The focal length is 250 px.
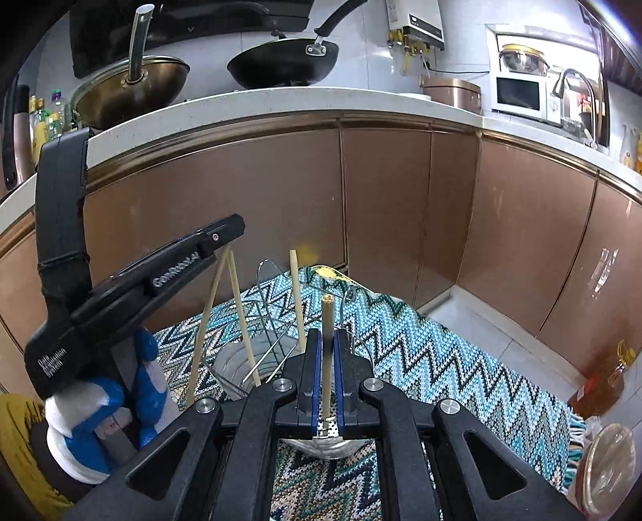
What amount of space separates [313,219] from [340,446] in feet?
1.276

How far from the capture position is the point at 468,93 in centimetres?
80.6

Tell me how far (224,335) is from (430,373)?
299 millimetres

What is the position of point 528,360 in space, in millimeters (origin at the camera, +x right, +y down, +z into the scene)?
(808, 351, 698)

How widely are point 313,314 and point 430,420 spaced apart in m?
0.328

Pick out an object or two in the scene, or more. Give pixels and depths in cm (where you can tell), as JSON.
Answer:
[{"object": "holder", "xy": [327, 433], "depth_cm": 15.7}, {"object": "floor before brown cabinets", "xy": [478, 327], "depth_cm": 89.3}, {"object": "wire utensil rack", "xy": [265, 317]}, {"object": "jar", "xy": [606, 461]}, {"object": "blue zigzag mat", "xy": [421, 353], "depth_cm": 30.3}, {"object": "oil bottle", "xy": [602, 385]}]

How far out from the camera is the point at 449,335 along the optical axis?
1.048 ft

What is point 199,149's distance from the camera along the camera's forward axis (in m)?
0.295

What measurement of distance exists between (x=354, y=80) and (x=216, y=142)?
937 mm

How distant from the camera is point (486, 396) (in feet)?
0.764

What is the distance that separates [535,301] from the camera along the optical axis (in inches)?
26.05

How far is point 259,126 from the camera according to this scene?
0.327 m

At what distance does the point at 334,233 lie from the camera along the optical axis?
1.679 ft

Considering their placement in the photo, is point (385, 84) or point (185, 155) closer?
point (185, 155)

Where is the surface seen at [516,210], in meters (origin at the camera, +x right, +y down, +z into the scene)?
(0.644, -0.213, 0.639)

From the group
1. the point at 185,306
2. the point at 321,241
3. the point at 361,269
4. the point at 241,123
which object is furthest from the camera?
the point at 361,269

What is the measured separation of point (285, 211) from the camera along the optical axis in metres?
0.427

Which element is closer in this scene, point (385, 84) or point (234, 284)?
point (234, 284)
